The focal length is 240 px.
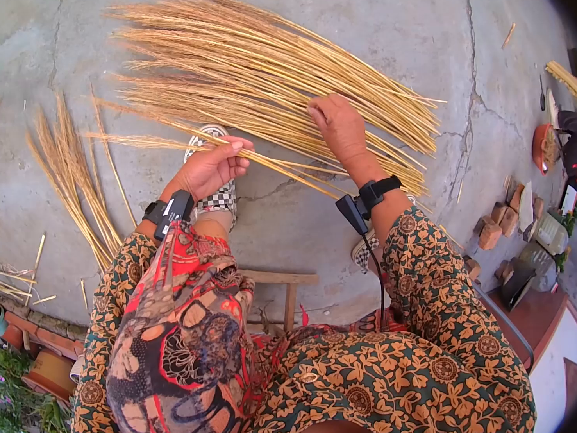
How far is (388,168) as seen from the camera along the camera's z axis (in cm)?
53.4

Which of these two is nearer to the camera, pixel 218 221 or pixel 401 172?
pixel 218 221

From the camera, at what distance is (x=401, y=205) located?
1.052ft

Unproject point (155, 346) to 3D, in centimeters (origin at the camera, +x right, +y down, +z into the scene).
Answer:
(-8.5, 8.7, 12.4)

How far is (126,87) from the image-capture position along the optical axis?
32.4 centimetres

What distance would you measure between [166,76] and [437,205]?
792mm

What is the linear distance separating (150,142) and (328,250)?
0.489 m

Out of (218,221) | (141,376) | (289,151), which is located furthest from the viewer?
(289,151)

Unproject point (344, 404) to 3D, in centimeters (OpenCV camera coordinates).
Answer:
(4.8, 14.0, 13.8)

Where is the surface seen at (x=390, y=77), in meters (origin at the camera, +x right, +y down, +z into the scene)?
(0.238, -0.307, 0.439)

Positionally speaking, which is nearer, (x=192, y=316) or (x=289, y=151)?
(x=192, y=316)

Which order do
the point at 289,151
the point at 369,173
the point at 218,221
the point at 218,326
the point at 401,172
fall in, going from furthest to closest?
the point at 401,172 > the point at 289,151 > the point at 218,221 > the point at 369,173 > the point at 218,326

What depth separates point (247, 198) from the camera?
508 mm

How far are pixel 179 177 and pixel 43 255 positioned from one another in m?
0.595

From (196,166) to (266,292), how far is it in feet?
1.487

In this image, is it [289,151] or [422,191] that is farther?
[422,191]

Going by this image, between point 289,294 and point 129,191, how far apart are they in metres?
0.466

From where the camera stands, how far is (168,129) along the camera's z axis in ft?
1.312

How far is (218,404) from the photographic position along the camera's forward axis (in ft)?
0.380

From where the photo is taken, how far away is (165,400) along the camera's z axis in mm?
97

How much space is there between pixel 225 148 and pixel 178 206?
0.120m

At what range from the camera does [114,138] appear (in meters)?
0.285

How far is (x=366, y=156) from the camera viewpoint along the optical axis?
0.358 m
